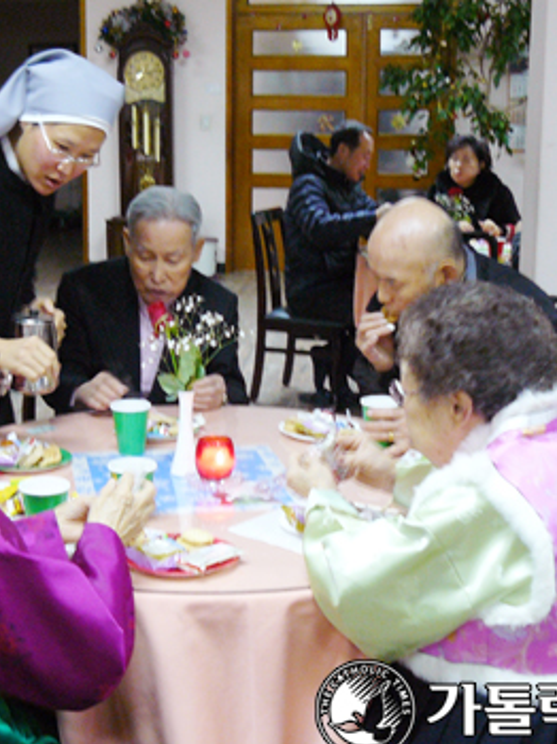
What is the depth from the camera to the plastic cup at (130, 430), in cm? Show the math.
Edge pixels: (130, 397), (130, 456)
Real size across the view ≈ 11.6 cm
Size in the image = 456 - 397 = 59 px
Focal length ≈ 1130 px
Depth = focal length * real size / size in the image = 1130 * 11.6 / 59 = 222.2 cm
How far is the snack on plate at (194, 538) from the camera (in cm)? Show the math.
Edge pixels: (178, 538), (214, 538)
Real size across the view ≈ 5.4 cm
Size in the image = 214 - 178 = 36 px
Depth = focal length * real size / size in the image = 1130 * 5.4 / 36 = 169.5 cm
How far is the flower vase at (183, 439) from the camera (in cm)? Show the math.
Edge pixels: (183, 391), (183, 476)
Real size across the view ≈ 16.4 cm
Size in the image = 476 - 391 = 85 px
Depth = focal length * real size / size in the image = 1130 * 16.4 / 85 = 218.0 cm
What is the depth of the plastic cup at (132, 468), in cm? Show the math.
Edge pixels: (107, 466), (157, 466)
Real size across the view ≈ 9.3 cm
Size in the image = 157 - 107 = 50 px
Depth = focal length * real size / size in the image = 1130 * 9.3 / 50 = 210.2 cm
